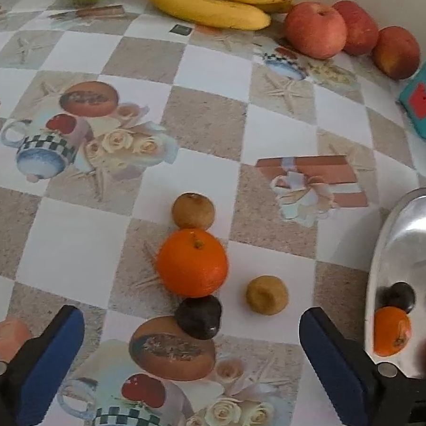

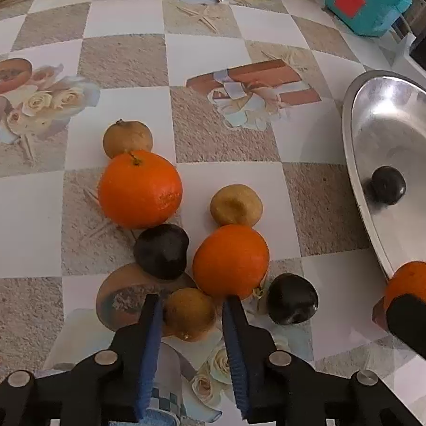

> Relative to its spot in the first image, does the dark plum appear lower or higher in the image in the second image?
higher
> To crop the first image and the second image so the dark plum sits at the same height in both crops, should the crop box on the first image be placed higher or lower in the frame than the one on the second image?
lower
